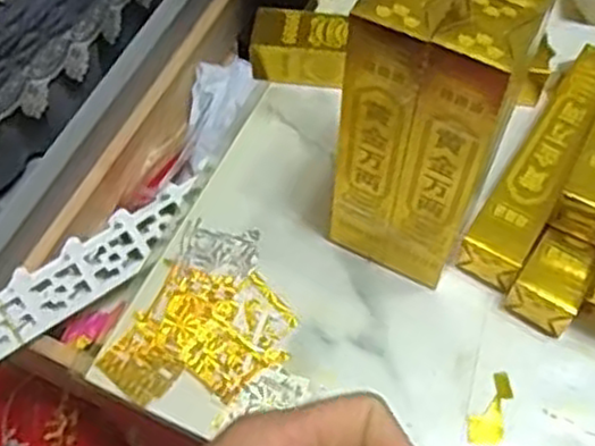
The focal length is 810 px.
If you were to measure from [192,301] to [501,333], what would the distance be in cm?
21.6

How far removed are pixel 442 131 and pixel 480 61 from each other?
0.204 feet

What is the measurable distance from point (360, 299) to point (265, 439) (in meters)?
0.309

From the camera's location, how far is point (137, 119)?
2.626 feet

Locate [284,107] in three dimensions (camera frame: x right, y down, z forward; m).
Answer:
(-0.011, -0.094, 0.658)

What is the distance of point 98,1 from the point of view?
1.030m

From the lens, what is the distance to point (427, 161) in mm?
462

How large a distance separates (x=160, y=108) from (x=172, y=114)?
0.054 ft

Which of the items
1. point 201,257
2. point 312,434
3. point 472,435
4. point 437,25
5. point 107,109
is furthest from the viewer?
point 107,109

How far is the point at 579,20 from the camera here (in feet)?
2.256

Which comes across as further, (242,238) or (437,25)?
(242,238)

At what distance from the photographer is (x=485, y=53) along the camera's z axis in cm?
38.0

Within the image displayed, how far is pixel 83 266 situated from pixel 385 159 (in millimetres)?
315

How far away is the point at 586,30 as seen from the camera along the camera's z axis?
0.685 meters

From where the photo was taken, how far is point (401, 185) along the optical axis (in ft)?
1.631

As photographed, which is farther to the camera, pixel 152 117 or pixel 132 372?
pixel 152 117

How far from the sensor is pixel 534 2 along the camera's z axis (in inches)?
15.61

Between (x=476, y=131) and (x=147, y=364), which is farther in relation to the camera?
(x=147, y=364)

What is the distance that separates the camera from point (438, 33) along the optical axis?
0.386m

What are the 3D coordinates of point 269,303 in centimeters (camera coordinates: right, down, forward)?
(-2.0, 5.7, 57.9)

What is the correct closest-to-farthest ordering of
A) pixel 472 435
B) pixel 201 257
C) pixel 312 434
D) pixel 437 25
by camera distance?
pixel 312 434, pixel 437 25, pixel 472 435, pixel 201 257

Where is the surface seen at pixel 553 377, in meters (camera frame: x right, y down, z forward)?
(0.169, 0.102, 0.542)

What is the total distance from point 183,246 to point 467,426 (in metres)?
0.238
